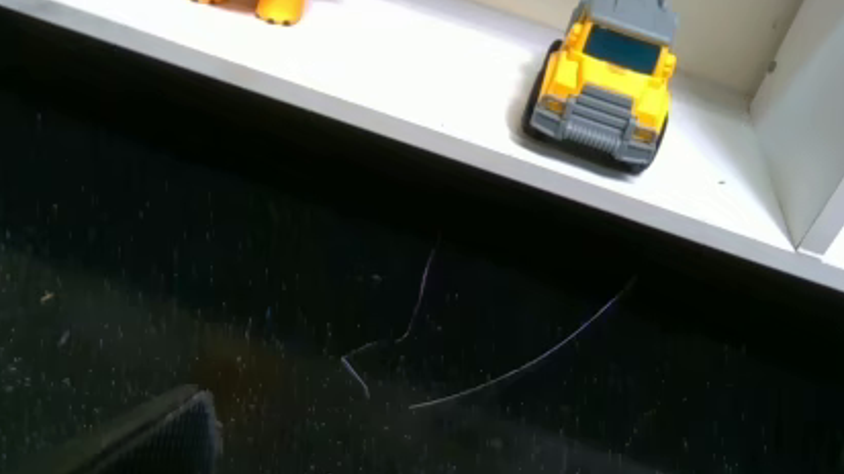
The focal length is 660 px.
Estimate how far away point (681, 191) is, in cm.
31.9
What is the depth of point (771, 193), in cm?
34.3
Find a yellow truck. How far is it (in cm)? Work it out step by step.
Location: (597, 103)
Edge pixels: (553, 47), (667, 86)
Size in pixels = √((667 − 553)² + (86 − 47)²) = 120 px
Physical size ≈ 5.4 cm
Depth = focal length × physical size ÷ size in pixels = 660 × 5.4 ÷ 120 = 29.7 cm
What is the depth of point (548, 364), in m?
0.329
